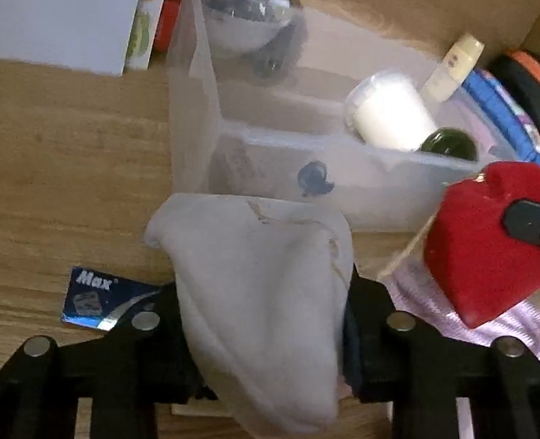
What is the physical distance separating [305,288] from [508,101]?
45.2 centimetres

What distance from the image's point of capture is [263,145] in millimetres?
139

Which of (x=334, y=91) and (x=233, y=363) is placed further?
(x=334, y=91)

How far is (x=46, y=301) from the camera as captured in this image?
138 millimetres

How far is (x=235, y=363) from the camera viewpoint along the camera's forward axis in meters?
0.07

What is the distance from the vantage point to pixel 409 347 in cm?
7.2

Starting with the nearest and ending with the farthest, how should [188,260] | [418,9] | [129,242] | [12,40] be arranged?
[188,260], [129,242], [12,40], [418,9]

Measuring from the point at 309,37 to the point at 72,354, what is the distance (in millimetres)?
275

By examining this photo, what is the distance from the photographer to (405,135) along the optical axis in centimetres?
24.8

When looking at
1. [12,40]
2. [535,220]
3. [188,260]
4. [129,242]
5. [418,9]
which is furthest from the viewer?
[418,9]

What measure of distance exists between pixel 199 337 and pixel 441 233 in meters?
0.12

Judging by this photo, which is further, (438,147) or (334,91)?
(334,91)

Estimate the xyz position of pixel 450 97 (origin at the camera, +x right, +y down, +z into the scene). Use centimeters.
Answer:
(17.2, -11.0, 30.7)

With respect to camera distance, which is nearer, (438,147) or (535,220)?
(535,220)

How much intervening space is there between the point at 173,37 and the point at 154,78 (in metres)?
0.04

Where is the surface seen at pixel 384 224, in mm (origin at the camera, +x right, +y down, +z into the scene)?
(75, 4, 236)

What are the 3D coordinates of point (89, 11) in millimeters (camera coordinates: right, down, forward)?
(-123, -133, 197)

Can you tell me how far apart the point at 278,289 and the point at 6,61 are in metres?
0.26

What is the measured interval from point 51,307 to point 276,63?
0.25 metres

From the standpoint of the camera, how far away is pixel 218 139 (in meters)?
0.13

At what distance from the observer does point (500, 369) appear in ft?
0.20

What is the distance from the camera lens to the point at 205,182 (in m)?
0.15

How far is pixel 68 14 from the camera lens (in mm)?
194
